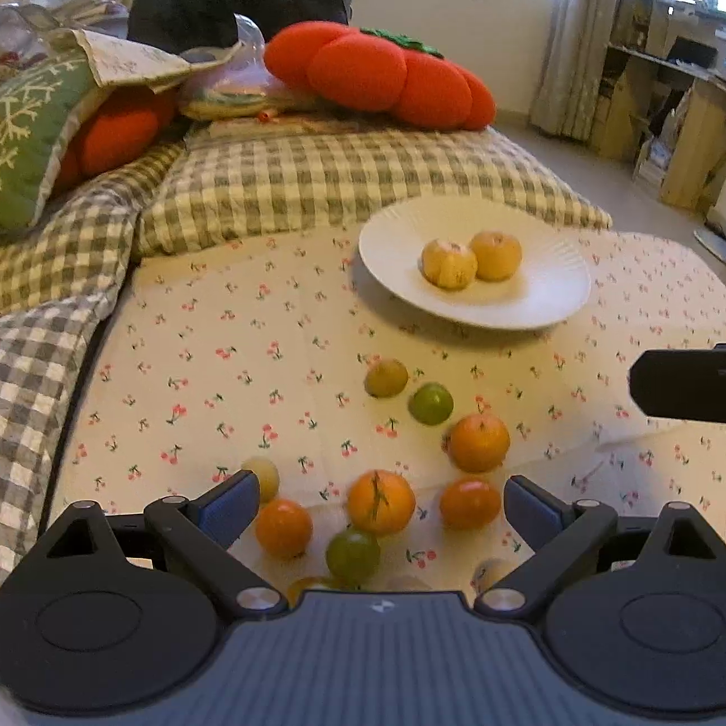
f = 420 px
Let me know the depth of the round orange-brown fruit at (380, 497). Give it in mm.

About 221 mm.

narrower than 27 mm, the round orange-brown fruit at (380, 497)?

No.

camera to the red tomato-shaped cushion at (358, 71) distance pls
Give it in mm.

About 421 mm.

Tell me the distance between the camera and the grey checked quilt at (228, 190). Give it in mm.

About 395 mm.

